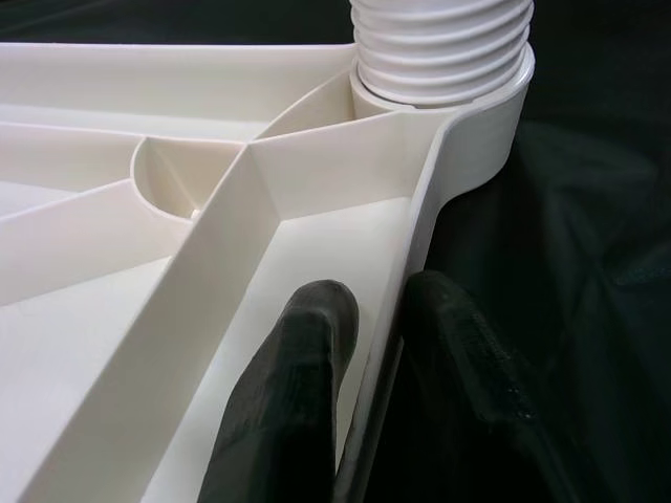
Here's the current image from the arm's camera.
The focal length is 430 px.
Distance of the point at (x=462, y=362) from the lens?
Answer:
approx. 65 mm
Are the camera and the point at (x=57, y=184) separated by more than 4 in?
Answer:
yes
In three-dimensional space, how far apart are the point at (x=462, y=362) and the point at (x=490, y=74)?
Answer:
approx. 85 mm
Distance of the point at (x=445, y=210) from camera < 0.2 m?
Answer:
yes
